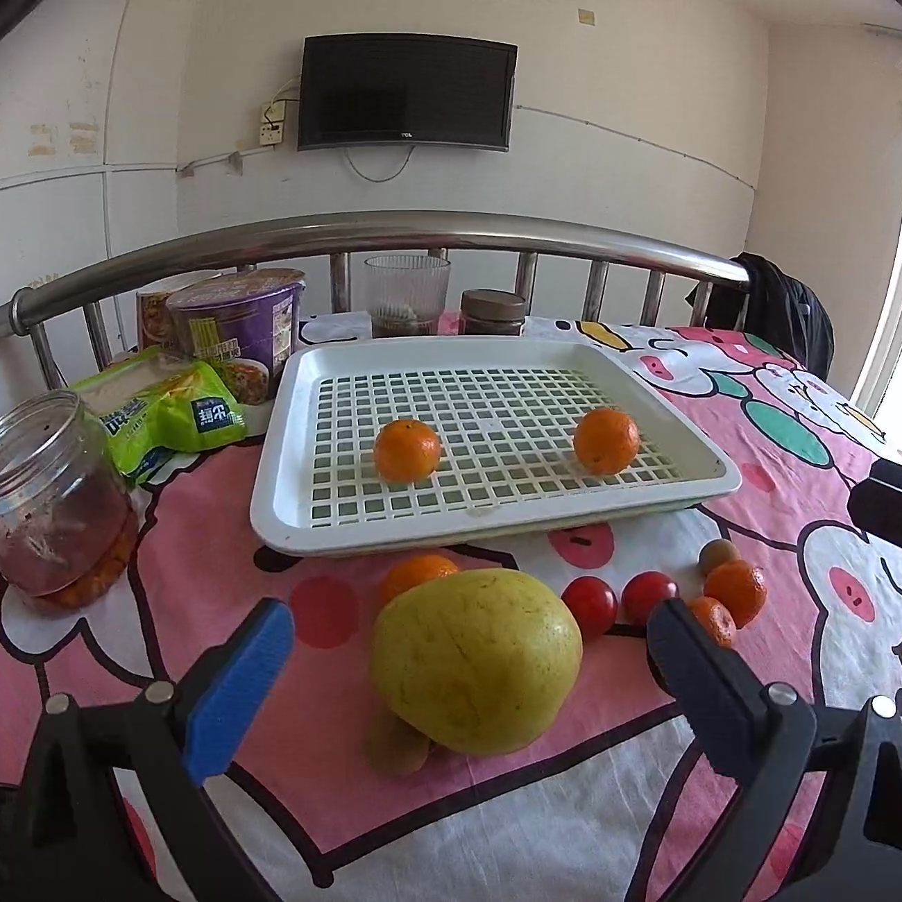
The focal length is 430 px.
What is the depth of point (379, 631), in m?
0.13
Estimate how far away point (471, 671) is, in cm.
11.3
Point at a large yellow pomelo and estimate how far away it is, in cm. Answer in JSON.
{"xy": [476, 660], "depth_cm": 11.4}
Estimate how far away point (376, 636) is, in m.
0.13
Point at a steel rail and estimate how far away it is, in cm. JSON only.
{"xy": [408, 231], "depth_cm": 51.6}
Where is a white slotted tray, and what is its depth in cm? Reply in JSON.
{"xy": [281, 513], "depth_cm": 20.4}
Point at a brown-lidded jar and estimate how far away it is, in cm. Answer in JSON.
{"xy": [492, 313], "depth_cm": 41.4}
